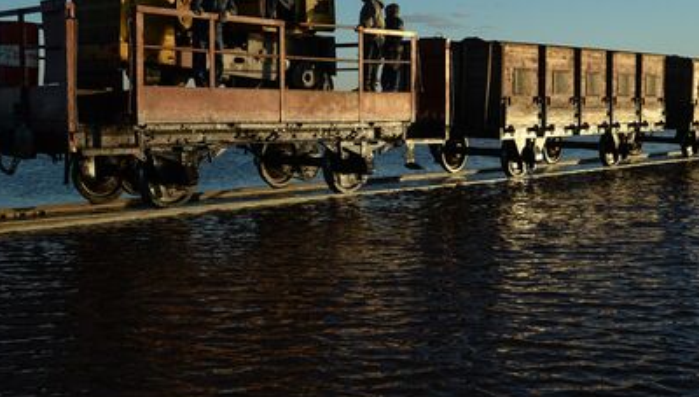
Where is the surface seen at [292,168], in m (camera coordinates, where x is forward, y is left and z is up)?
(19.23, 1.23, 0.65)

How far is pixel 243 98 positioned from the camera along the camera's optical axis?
14.6m

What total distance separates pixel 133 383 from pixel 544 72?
17.6 m

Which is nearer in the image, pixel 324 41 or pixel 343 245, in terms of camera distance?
pixel 343 245

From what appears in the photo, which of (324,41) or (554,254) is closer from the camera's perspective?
(554,254)

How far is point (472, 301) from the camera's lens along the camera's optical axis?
29.0 feet

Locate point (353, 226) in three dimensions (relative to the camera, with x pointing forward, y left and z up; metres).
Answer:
(14.20, -0.07, -0.44)

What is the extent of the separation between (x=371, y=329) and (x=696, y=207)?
36.2 feet

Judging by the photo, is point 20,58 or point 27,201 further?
point 27,201

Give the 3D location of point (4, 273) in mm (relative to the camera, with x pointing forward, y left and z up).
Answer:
(10360, 4018, -870)

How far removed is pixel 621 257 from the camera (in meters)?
11.2

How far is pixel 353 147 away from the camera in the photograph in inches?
683

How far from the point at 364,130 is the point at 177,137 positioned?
14.4 ft

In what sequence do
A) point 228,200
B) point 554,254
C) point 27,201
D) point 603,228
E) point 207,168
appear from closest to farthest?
point 554,254 < point 603,228 < point 228,200 < point 27,201 < point 207,168

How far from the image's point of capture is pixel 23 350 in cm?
714

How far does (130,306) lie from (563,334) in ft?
13.4

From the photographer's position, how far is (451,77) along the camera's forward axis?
68.2 feet

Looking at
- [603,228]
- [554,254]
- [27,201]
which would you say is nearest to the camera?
[554,254]

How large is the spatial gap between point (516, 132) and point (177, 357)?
15770 millimetres

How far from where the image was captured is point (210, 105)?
46.3 feet

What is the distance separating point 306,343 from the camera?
7276mm

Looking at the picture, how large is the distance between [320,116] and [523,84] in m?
7.32

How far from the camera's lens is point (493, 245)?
40.4ft
